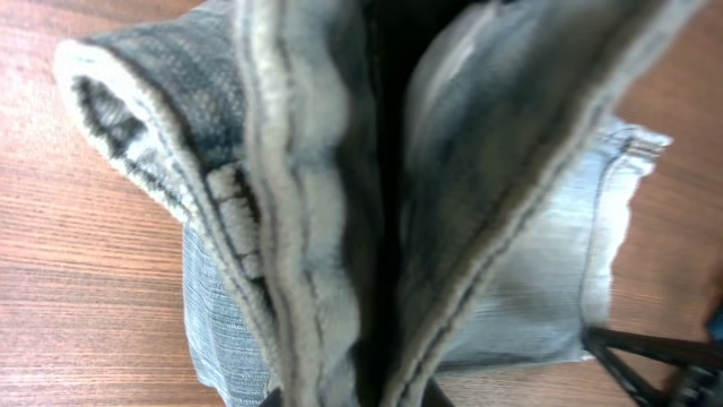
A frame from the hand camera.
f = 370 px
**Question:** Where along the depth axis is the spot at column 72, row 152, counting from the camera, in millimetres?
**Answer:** 202 mm

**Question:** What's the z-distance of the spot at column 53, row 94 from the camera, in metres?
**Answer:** 0.196 m

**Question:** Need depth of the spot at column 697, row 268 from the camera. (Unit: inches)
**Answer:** 14.3 in

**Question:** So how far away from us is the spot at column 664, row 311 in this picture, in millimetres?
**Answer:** 358 mm

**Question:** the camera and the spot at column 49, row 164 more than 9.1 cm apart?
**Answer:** yes

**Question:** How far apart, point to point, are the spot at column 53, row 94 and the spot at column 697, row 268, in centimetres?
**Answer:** 54.3 cm

